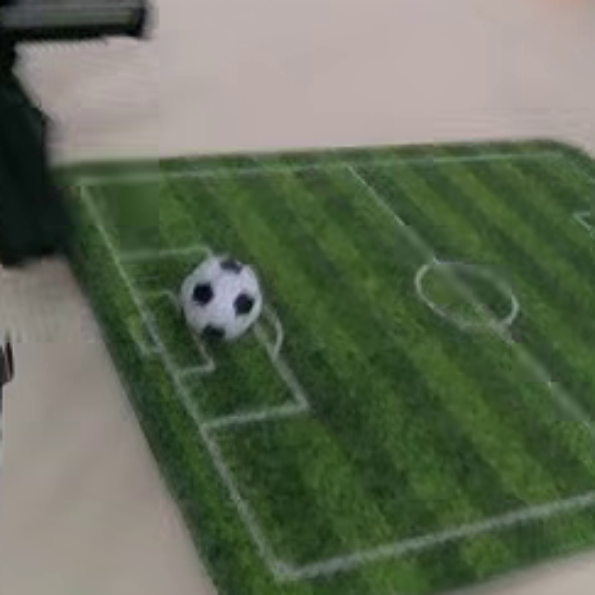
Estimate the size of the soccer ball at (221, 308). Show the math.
Actual span ~ 2.3 cm
Edge pixels: (221, 255), (221, 339)
Span in pixels = 339 - 255 = 84 px
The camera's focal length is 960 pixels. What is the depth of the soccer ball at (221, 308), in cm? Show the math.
Depth = focal length * actual span / span in pixels = 960 * 2.3 / 84 = 26.3 cm
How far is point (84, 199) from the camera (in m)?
0.32
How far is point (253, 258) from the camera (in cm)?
30.5
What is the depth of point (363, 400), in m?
0.26
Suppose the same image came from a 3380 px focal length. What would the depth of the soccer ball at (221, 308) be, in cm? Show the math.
Depth = focal length * actual span / span in pixels = 3380 * 2.3 / 84 = 92.5 cm
